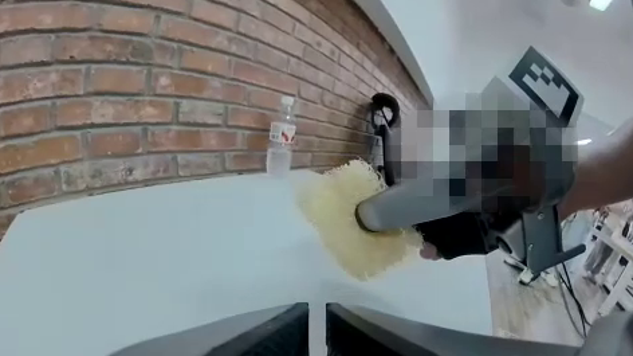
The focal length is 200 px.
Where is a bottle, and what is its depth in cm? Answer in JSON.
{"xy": [282, 133], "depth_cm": 52.1}
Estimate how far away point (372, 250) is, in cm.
14.0
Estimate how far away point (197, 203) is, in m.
0.339
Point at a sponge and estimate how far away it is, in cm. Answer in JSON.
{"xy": [329, 200], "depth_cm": 14.5}
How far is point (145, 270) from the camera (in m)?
0.171
